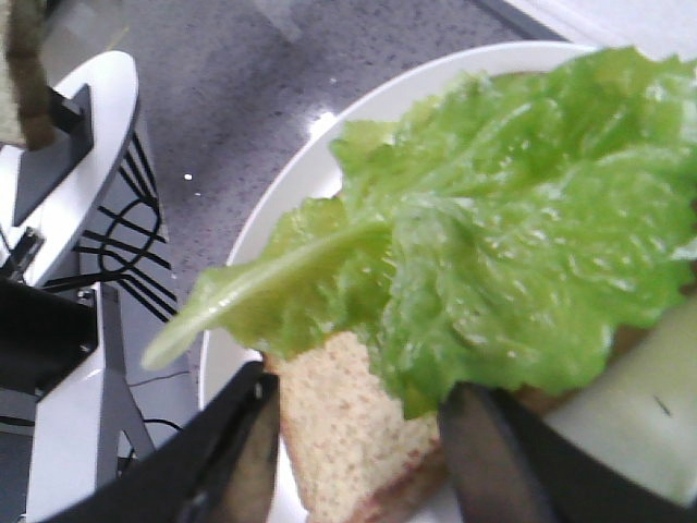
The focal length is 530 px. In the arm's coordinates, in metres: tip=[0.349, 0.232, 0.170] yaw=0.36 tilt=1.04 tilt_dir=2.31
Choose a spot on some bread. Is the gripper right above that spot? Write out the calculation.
Bread: at (25, 122)
Spot straight below the gripper: (376, 404)
Error right in the picture ≈ -0.165 m
Error up in the picture ≈ 0.155 m
Picture right, in the arm's axes = (cos(yaw), sin(yaw)) = (cos(0.36), sin(0.36)) = (0.936, 0.352)
Picture up, in the arm's axes = (-sin(yaw), cos(yaw)) = (-0.352, 0.936)
Move = error right × picture right + error up × picture up = -0.165 × (0.936, 0.352) + 0.155 × (-0.352, 0.936) = (-0.209, 0.087) m
Target = tip + move = (0.349, 0.232) + (-0.209, 0.087) = (0.140, 0.319) m
Distance to move = √((-0.209)² + 0.087²) = 0.226 m
Lined up (within 0.02 m)? 0.226 ≥ 0.02, so no
